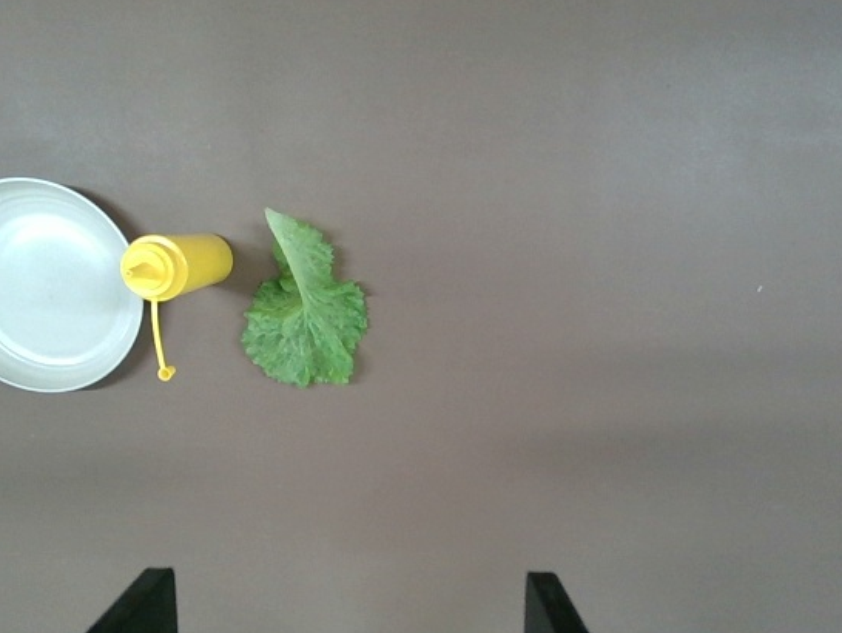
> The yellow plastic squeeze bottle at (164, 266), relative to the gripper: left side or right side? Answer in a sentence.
Horizontally, the yellow plastic squeeze bottle at (164, 266) is offset from the gripper to the left.
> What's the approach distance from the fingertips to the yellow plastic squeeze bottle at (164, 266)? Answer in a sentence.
The axial distance from the jaws to the yellow plastic squeeze bottle at (164, 266) is 0.269 m.
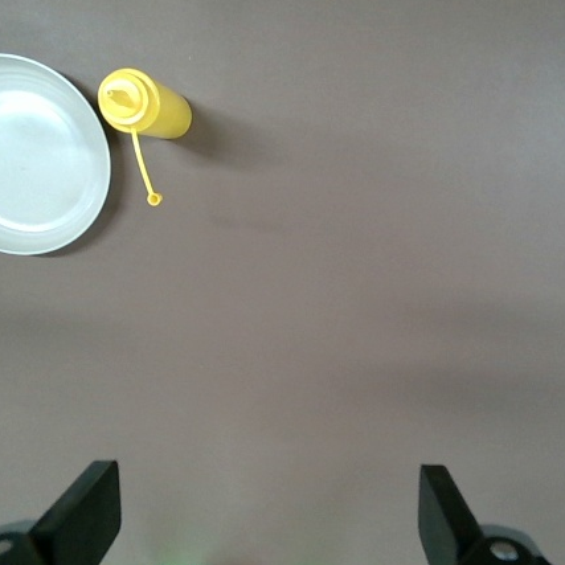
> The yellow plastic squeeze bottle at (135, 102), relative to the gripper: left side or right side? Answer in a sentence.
Horizontally, the yellow plastic squeeze bottle at (135, 102) is offset from the gripper to the left.
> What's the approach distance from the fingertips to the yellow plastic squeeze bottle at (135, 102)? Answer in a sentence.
The axial distance from the jaws to the yellow plastic squeeze bottle at (135, 102) is 0.250 m.
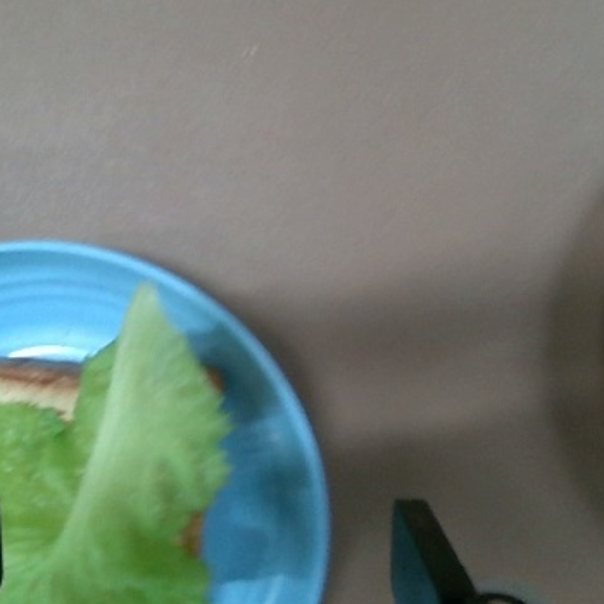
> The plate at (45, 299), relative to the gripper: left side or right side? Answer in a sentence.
Horizontally, the plate at (45, 299) is offset from the gripper to the left.
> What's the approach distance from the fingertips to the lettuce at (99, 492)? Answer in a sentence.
The axial distance from the jaws to the lettuce at (99, 492) is 0.030 m.
